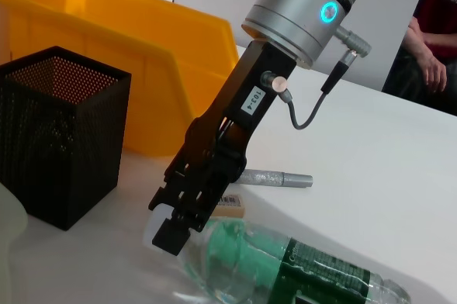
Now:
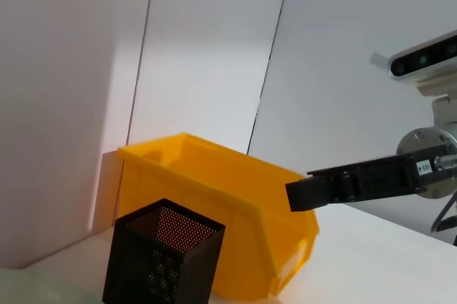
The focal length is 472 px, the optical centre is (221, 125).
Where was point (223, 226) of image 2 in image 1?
[129, 75]
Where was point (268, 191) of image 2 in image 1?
[189, 39]
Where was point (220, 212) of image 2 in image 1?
[129, 61]
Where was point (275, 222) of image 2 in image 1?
[197, 74]
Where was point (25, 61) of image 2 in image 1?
out of view
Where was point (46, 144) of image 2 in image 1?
out of view
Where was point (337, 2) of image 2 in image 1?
out of view
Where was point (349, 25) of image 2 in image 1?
out of view
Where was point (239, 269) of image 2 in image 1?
[155, 123]
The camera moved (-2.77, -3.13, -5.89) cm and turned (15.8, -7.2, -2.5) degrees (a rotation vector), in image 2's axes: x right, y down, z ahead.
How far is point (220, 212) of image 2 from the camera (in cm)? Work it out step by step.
In image 1: (129, 61)
Lens distortion: small
Corrected for the turn = (129, 61) rotated by (-15.8, 7.2, 2.5) degrees = (190, 189)
Shift in x = 190 − 220 = -30 px
Pixels from centre = 190 − 221 = -31 px
Depth = (focal length × move right − pixels from centre × move ahead) ÷ shift = (472 × (-2.77) − (-31) × (-5.89)) ÷ (-30) = (-1307.44 − 182.59) ÷ (-30) = -1490.03 ÷ (-30) = 49.7 cm
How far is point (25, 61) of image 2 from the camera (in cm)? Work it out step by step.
In image 1: out of view, so can't triangulate
Depth ≈ 42.3 cm
